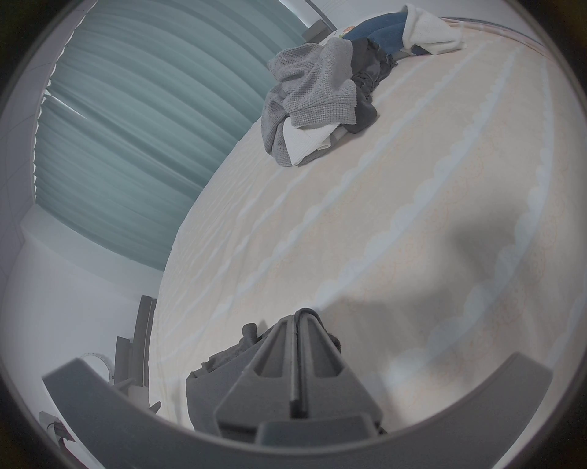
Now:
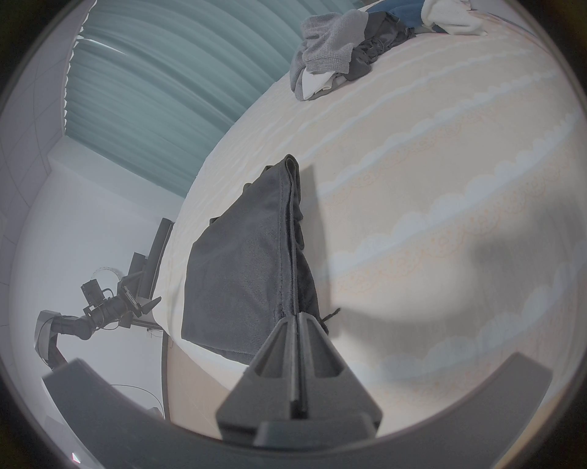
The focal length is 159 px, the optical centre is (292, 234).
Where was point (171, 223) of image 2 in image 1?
[153, 299]
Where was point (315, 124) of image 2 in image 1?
[334, 212]
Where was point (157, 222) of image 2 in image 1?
[137, 300]
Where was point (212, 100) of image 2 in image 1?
[177, 168]
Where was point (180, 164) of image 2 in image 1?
[154, 236]
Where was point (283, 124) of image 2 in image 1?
[270, 204]
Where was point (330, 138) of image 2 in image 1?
[381, 249]
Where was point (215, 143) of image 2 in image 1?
[187, 212]
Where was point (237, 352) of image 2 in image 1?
out of view
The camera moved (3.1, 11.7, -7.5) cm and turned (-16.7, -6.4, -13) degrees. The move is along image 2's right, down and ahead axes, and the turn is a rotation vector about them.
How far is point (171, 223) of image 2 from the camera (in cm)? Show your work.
Same point in image 1: (153, 299)
Lens distortion: too large to triangulate
Estimated depth ≈ 211.9 cm
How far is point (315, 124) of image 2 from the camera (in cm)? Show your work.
Same point in image 1: (334, 212)
Lens distortion: too large to triangulate
Estimated depth ≈ 21.3 cm
